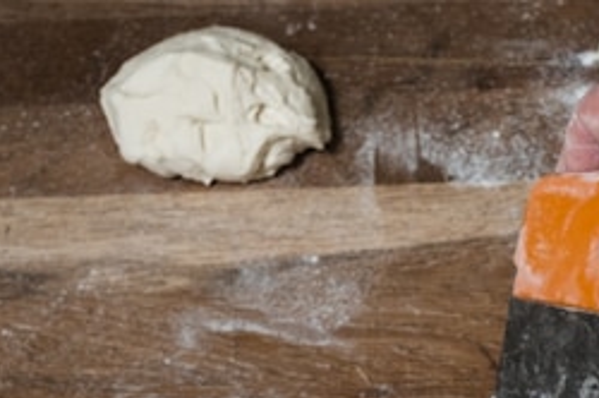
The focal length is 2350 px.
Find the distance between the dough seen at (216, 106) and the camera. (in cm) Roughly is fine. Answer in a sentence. From the lens, the dough seen at (216, 106) is about 95 centimetres away.
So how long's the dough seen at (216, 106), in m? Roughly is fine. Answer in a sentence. The length of the dough seen at (216, 106) is about 0.09 metres.
